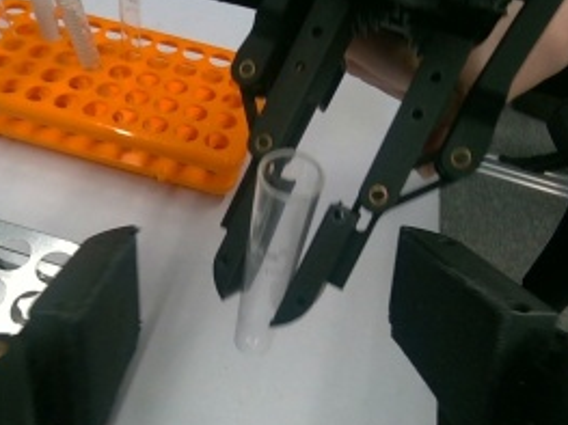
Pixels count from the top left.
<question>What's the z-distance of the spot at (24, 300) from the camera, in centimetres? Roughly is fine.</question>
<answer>Its depth is about 21 cm.</answer>
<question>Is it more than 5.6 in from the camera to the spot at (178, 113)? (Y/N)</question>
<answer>Y</answer>
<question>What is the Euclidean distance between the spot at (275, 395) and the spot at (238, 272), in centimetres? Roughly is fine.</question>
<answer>It's about 17 cm.</answer>
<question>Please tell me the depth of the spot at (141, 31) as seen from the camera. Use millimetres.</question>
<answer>About 381 mm from the camera.</answer>
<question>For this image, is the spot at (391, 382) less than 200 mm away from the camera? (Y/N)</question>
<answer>N</answer>
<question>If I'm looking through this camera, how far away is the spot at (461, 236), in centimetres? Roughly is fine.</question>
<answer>I'd say 128 cm.</answer>
